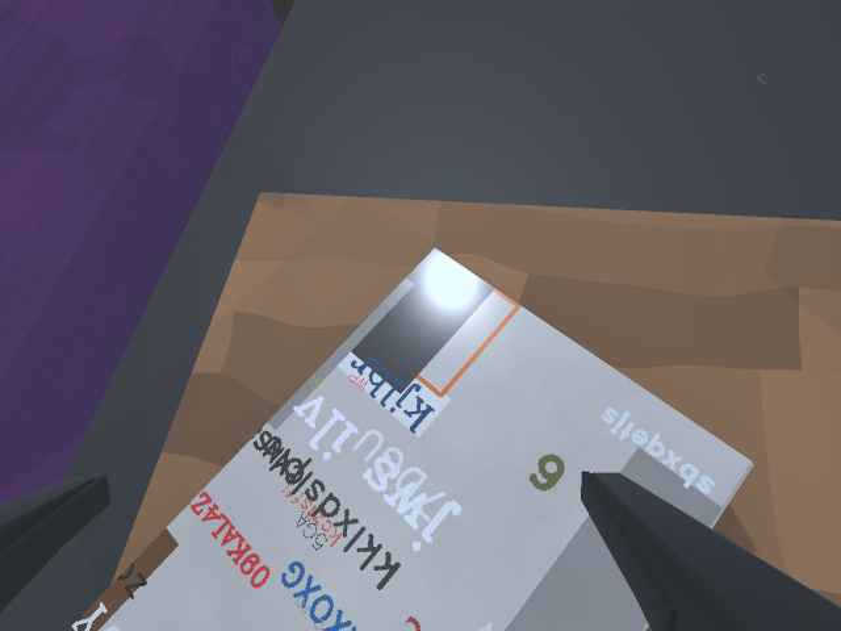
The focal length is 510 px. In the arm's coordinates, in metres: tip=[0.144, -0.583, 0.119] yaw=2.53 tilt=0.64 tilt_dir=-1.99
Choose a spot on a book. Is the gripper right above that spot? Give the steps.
Book: at (427, 485)
Where the gripper would land if lowered vertically: (394, 509)
Error right in the image ≈ 0.011 m
Error up in the image ≈ 0.007 m
Image right, in the arm's axes = (cos(yaw), sin(yaw)) = (cos(2.53), sin(2.53)) = (-0.819, 0.574)
Image up, in the arm's axes = (-sin(yaw), cos(yaw)) = (-0.574, -0.819)
Move = error right · image right + error up · image up = 0.011 · (-0.819, 0.574) + 0.007 · (-0.574, -0.819) = (-0.013, 0.001) m
New position = tip + move = (0.144, -0.583) + (-0.013, 0.001) = (0.131, -0.582) m
Distance to move = √((-0.013)² + 0.001²) = 0.013 m
Lined up (within 0.02 m)? 0.013 < 0.02, so yes
